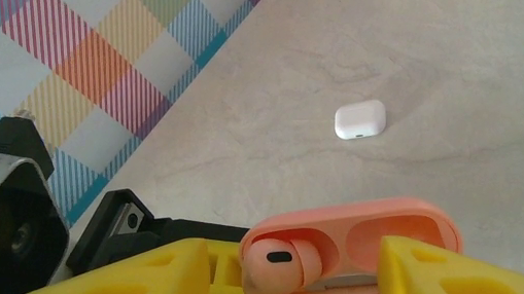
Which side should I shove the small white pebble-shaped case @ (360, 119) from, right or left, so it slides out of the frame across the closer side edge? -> Left.
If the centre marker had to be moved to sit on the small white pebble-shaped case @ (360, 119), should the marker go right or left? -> Right.
